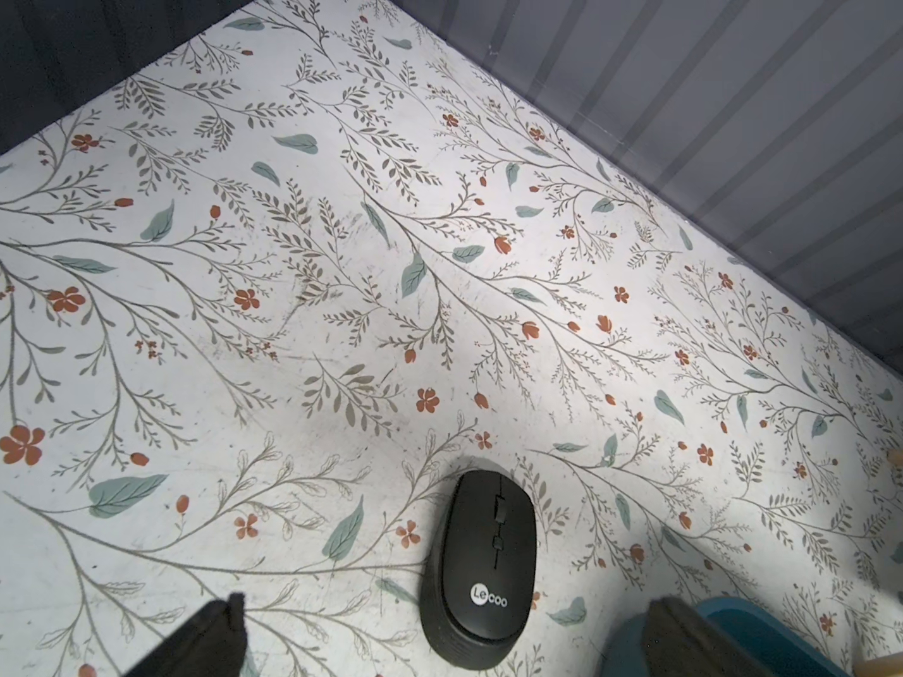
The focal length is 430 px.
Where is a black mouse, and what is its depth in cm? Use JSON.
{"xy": [479, 583], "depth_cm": 22.1}
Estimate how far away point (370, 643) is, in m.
0.223
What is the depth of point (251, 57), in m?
0.339
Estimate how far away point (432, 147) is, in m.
0.369
